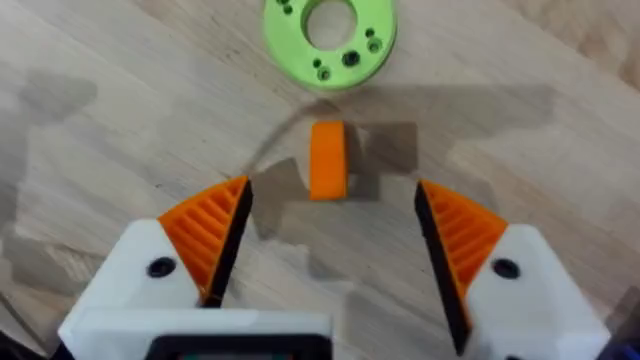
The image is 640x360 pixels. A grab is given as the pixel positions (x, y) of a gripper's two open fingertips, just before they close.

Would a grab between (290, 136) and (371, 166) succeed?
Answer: Yes

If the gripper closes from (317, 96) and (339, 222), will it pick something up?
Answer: Yes

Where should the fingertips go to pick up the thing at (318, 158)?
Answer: [[294, 157], [363, 154]]

